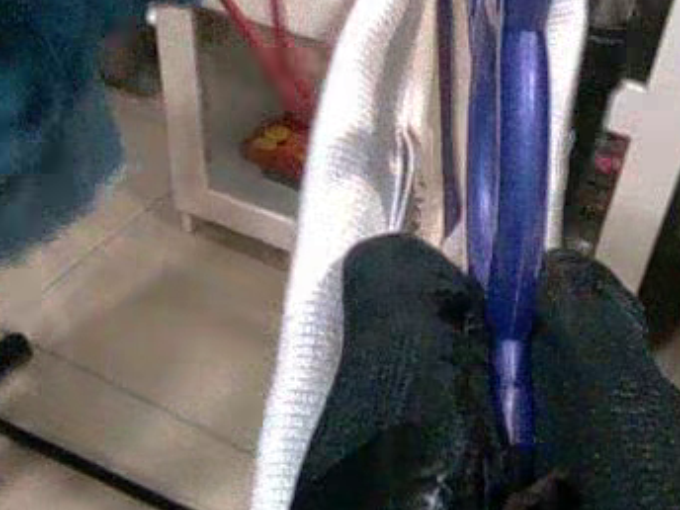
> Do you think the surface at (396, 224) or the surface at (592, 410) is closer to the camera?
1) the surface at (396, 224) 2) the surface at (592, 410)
2
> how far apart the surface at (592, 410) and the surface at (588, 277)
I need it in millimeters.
22 mm.
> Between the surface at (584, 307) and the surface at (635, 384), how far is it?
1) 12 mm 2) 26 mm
1
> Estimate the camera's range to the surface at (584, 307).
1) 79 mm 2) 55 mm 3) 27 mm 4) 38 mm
1
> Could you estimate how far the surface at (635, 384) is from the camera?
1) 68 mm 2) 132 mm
1
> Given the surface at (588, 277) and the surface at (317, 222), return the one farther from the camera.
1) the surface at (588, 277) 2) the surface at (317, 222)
2
